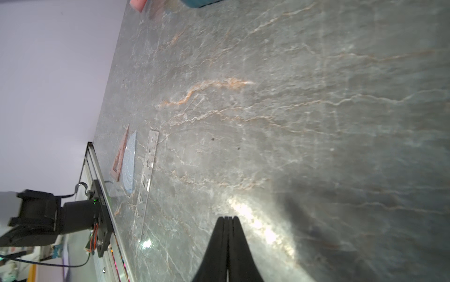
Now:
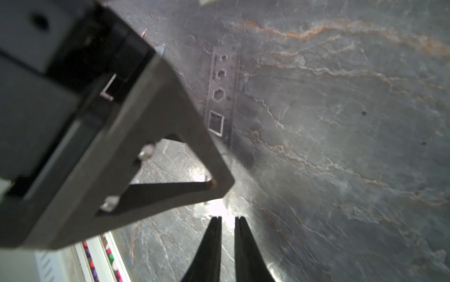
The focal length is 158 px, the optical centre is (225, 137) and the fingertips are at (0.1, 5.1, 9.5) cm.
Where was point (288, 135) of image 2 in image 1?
[186, 168]
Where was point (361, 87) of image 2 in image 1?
[210, 122]
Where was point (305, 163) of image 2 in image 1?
[194, 183]
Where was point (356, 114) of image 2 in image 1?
[210, 141]
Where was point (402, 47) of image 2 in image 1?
[222, 89]
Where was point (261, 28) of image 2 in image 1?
[169, 103]
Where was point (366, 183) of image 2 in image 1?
[219, 186]
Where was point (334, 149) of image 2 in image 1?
[204, 169]
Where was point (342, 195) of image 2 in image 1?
[211, 199]
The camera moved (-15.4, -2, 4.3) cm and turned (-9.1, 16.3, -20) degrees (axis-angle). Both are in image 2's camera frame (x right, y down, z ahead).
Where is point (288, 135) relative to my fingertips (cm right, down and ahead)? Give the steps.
Match in image 1: (186, 168)
Lens distortion: small
With the camera's turn undone = (186, 168) rotated by (9.1, -16.3, 20) degrees = (130, 120)
Shift in x = 130 - 288 = -158 px
Pixels from centre = 130 - 225 = -95 px
Depth = (focal length * move right - pixels from centre * move ahead) / shift = (158 * (-15.4) - (-95) * 4.3) / (-158) = (-2433.2 - (-408.5)) / (-158) = -2024.7 / (-158) = 12.8 cm
Right of the camera = (x - centre x) * depth / focal length = (288 - 225) * 12.8 / 158 = 5.1 cm
Down from the camera = (y - centre y) * depth / focal length = (135 - 137) * 12.8 / 158 = -0.2 cm
Offset = (right, down, depth) - fingertips = (5.1, -0.2, 12.8) - (0.1, 5.1, 9.5) = (5.0, -5.3, 3.3) cm
Is that point where the fingertips would close? no
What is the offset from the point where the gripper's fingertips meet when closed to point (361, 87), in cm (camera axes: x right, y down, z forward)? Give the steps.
Match in image 1: (210, 122)
Lens distortion: small
With the camera's turn undone = (210, 122) rotated by (9.1, -16.3, 20) degrees = (173, 82)
Shift in x = 173 - 361 = -188 px
Pixels from centre = 173 - 225 = -52 px
Depth = (focal length * move right - pixels from centre * move ahead) / shift = (158 * (-15.4) - (-52) * 4.3) / (-188) = (-2433.2 - (-223.6)) / (-188) = -2209.6 / (-188) = 11.8 cm
Right of the camera: about 10.2 cm
Down from the camera: about -3.5 cm
Offset = (right, down, depth) - fingertips = (10.2, -3.5, 11.8) - (0.1, 5.1, 9.5) = (10.1, -8.6, 2.3) cm
Is that point where the fingertips would close? no
